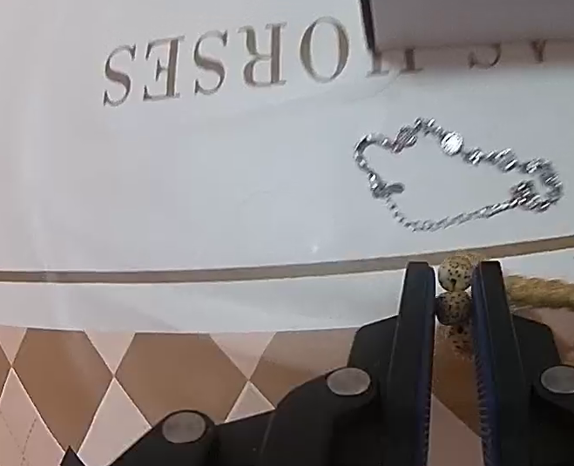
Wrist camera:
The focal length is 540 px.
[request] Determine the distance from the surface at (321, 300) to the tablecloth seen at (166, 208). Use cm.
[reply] ~7.2 cm
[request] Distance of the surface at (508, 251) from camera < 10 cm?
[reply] Nope.
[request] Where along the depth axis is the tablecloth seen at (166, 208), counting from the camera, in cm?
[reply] About 21.6 cm from the camera.
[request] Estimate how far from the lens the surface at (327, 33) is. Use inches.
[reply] Roughly 8.3 in from the viewpoint.
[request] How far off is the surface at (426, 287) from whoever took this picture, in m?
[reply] 0.106 m.
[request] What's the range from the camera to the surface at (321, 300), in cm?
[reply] Roughly 19.7 cm.
